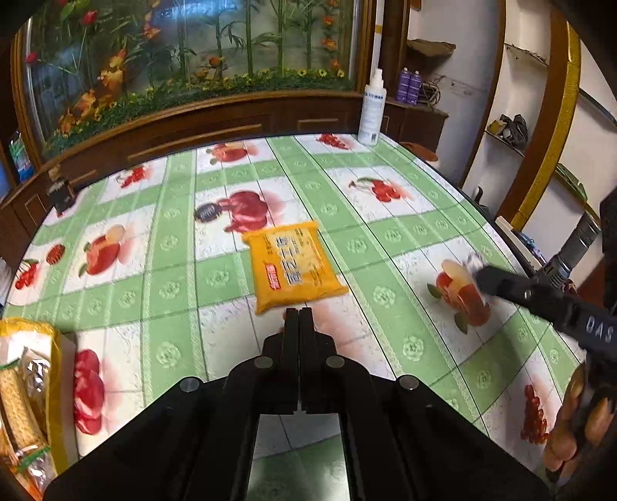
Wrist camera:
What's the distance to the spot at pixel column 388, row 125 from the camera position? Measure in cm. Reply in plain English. It's 112.9 centimeters away.
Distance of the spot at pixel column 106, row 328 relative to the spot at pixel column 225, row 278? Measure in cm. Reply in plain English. roughly 13.9 centimeters
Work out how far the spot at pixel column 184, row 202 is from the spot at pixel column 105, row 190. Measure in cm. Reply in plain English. Close to 21.7 centimeters.
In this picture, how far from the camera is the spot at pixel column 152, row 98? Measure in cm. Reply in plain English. 76.4 centimeters.
